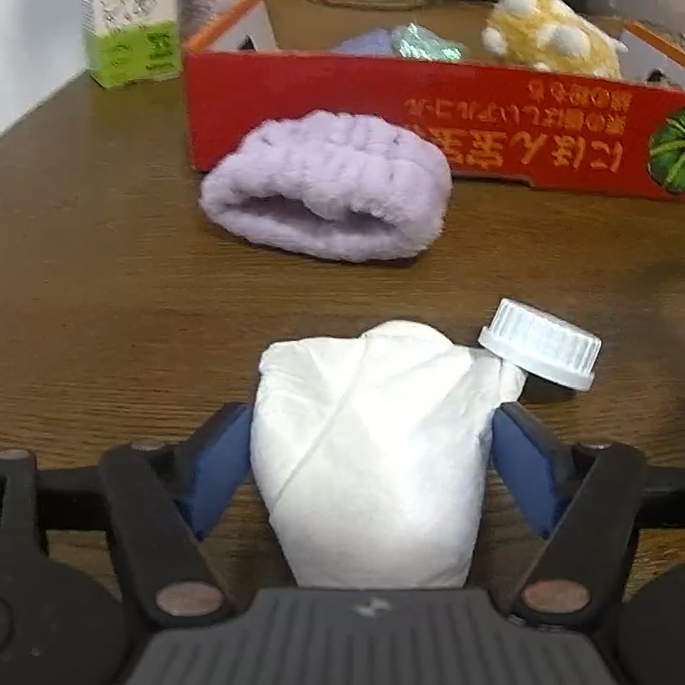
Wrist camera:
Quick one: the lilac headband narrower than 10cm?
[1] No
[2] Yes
2
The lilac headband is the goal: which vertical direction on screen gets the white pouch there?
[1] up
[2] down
1
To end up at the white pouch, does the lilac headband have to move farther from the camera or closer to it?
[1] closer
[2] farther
1
